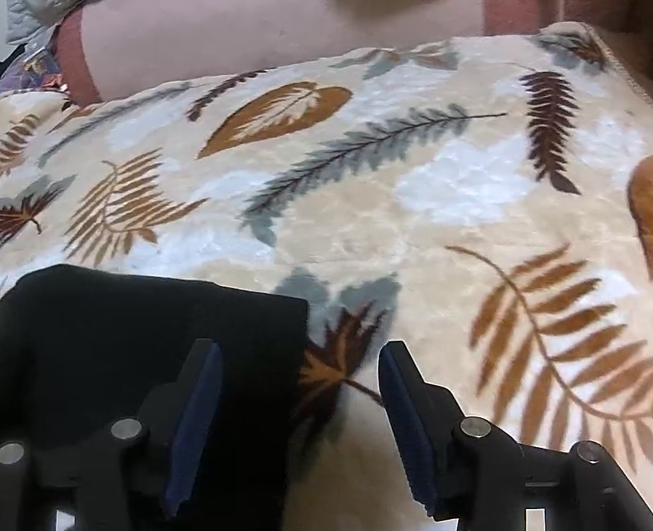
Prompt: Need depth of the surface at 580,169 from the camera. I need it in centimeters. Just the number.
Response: 27.8

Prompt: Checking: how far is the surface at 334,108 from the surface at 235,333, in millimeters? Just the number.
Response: 286

